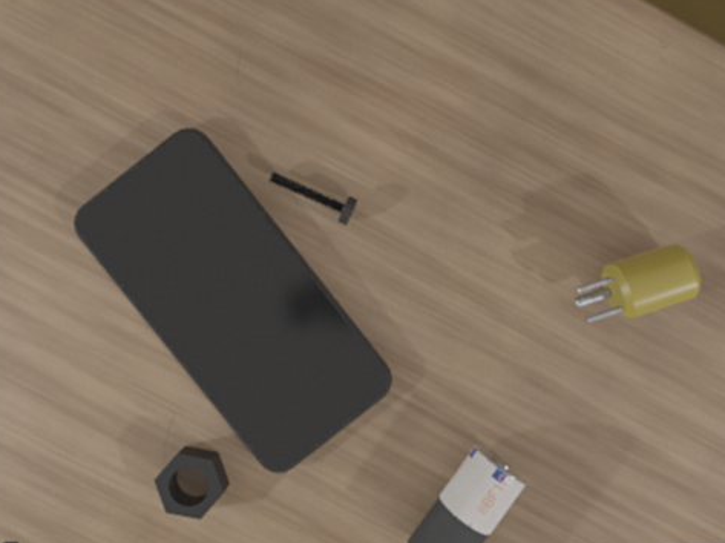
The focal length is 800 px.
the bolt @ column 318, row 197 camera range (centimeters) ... 33.5
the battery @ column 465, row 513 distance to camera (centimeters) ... 32.1
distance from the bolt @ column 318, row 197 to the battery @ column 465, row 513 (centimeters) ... 14.3
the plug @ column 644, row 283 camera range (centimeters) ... 30.9
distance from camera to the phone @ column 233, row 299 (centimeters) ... 33.8
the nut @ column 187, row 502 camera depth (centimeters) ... 34.1
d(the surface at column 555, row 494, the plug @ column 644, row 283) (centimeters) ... 10.3
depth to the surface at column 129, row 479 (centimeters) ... 35.0
